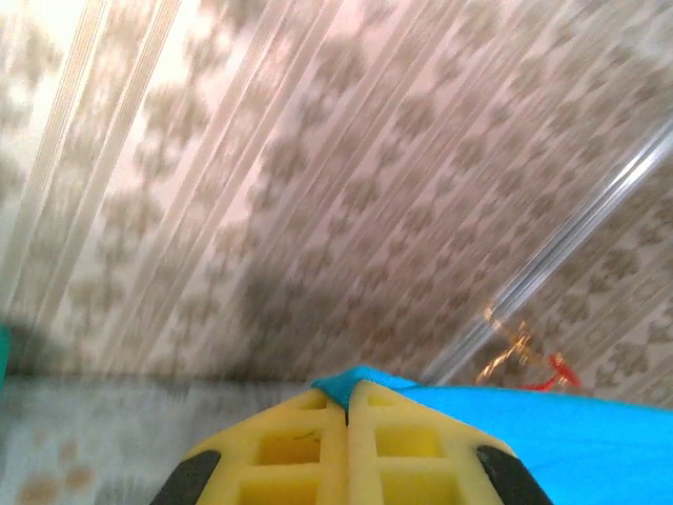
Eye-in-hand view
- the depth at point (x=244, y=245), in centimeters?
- 58.6 centimeters
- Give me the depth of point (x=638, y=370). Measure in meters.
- 0.788 meters
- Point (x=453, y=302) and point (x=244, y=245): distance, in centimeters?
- 54.4 centimeters
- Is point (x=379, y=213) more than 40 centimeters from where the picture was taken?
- yes
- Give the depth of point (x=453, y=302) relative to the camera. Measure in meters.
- 0.937 meters
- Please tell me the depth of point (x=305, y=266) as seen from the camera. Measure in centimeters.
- 66.4 centimeters
